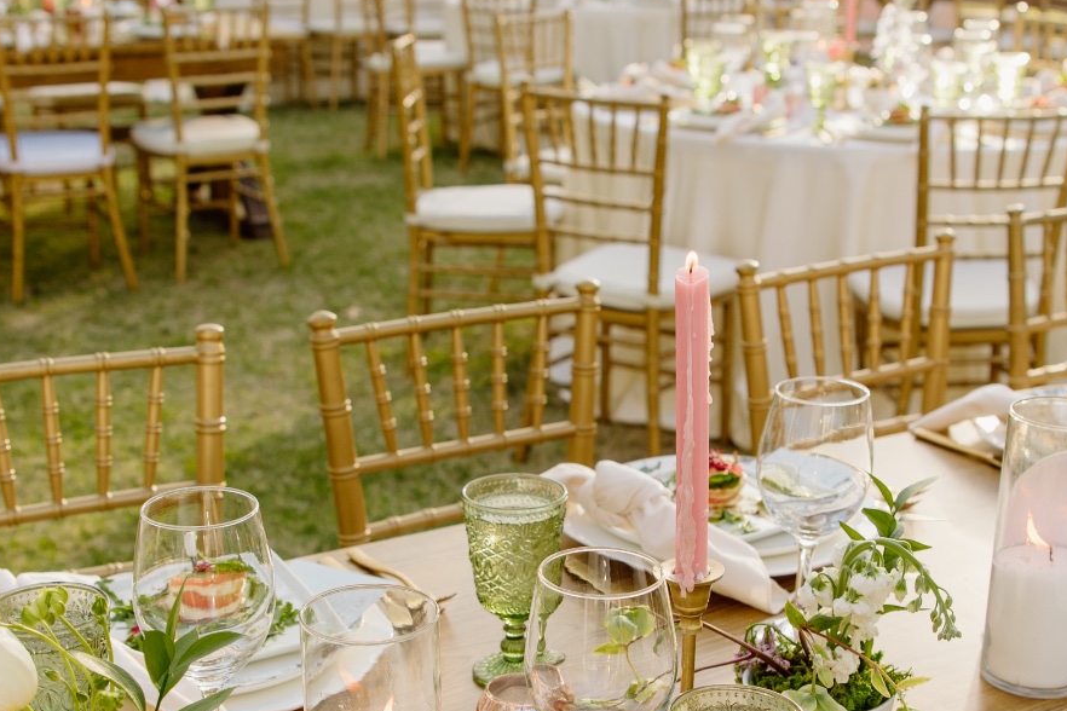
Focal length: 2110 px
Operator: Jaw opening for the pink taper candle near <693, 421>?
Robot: Roughly 0.02 meters.
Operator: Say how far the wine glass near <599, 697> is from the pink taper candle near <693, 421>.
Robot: Straight line: 0.19 meters.
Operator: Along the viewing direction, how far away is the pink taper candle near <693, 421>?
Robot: 1.35 meters or so.
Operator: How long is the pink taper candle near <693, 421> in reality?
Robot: Roughly 0.22 meters at its longest.
